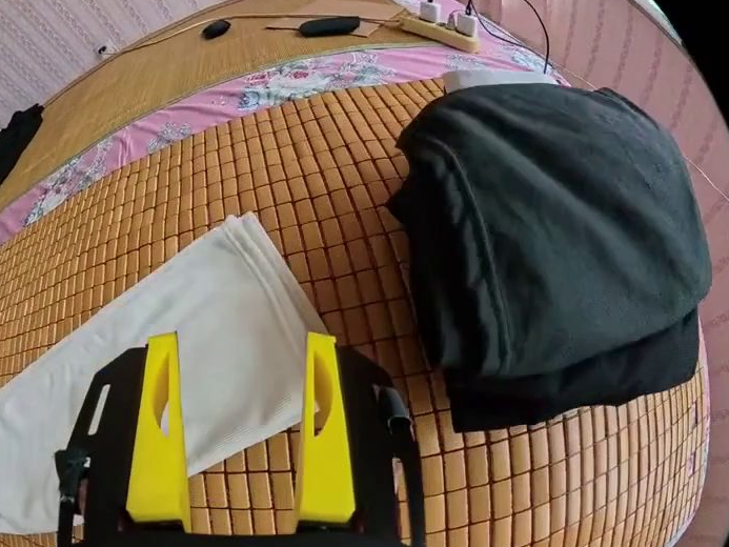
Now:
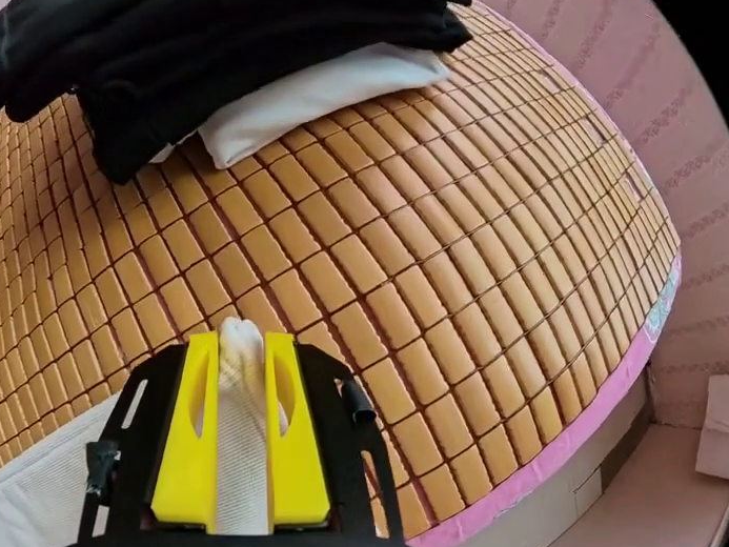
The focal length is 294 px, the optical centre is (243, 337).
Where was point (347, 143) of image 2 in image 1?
[573, 428]
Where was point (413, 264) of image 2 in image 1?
[561, 528]
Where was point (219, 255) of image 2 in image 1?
[475, 490]
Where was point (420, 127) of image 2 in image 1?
[610, 422]
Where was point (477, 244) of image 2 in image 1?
[593, 519]
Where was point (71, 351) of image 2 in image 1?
hidden
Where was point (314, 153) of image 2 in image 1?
[555, 430]
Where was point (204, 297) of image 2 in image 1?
[453, 516]
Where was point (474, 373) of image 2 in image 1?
out of view
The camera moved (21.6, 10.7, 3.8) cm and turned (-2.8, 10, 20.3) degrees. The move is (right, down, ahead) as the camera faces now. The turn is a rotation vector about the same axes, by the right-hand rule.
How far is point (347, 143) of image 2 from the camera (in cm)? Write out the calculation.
Same point in image 1: (573, 428)
Lens distortion: too large to triangulate
Depth by eye ≈ 17.6 cm
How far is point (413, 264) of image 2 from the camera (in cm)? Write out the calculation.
Same point in image 1: (561, 528)
Lens distortion: too large to triangulate
Depth by eye ≈ 15.9 cm
